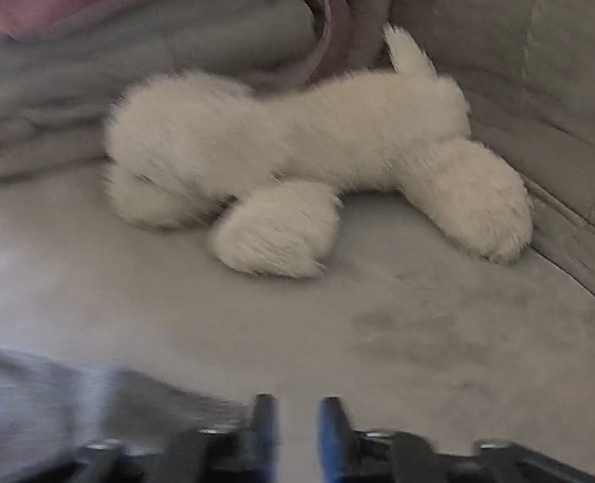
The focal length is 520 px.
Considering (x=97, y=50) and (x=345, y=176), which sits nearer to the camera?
(x=345, y=176)

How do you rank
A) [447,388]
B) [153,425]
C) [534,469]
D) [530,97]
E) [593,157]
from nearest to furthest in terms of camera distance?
[534,469]
[153,425]
[447,388]
[593,157]
[530,97]

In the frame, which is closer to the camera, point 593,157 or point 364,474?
point 364,474

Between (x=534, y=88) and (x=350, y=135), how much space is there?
7.43 inches

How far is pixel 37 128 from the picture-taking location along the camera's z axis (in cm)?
46.5

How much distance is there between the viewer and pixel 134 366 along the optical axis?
0.257 m

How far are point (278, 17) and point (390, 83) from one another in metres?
0.200

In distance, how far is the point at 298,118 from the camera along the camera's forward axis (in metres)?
0.370

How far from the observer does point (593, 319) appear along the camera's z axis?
11.42 inches

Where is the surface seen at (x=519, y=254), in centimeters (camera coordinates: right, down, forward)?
(15.7, 0.7, 34.7)

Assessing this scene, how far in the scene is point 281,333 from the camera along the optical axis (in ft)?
0.937

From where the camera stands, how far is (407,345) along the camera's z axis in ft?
0.909

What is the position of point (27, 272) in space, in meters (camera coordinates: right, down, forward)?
(-0.183, 0.019, 0.322)

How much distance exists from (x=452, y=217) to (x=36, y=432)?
0.950 feet

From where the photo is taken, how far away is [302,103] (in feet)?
1.247

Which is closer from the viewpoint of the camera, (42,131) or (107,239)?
(107,239)

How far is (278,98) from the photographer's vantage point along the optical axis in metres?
0.377

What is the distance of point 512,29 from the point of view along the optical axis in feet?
1.436

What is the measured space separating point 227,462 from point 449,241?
0.988 ft

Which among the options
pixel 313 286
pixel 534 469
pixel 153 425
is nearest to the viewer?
pixel 534 469

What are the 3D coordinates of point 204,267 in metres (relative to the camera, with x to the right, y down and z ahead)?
(-0.060, 0.016, 0.335)

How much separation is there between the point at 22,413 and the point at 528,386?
260mm

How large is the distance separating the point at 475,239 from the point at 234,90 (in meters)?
0.202
